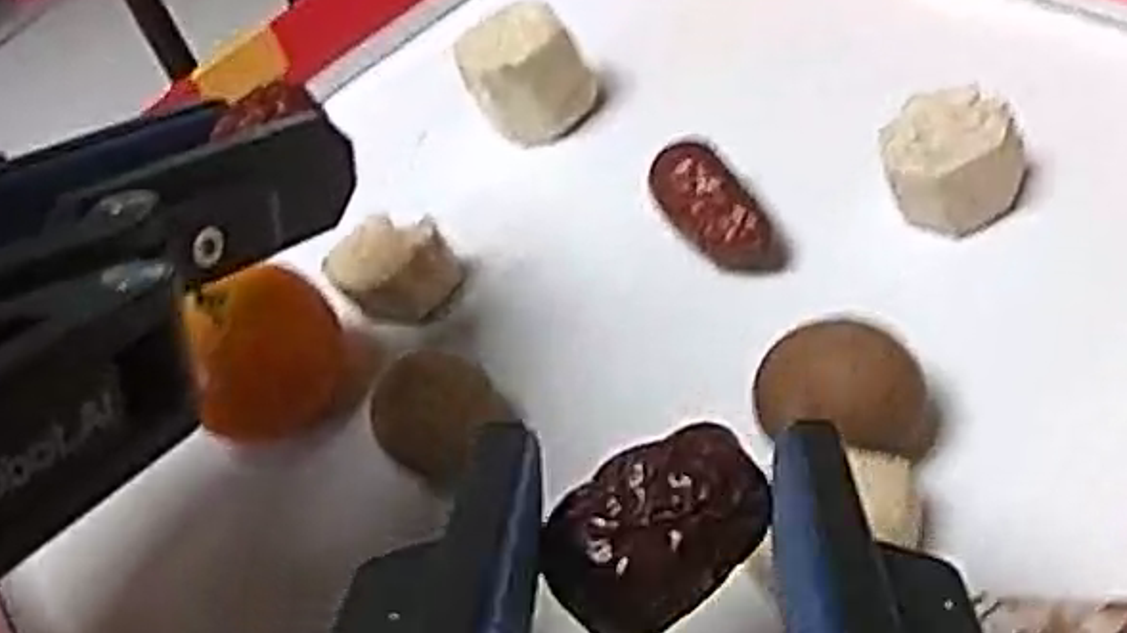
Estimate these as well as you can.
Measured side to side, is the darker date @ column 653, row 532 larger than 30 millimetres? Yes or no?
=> no
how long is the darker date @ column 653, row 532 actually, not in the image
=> Around 26 millimetres, longest side.
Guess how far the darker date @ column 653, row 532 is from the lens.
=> 117 millimetres, roughly.
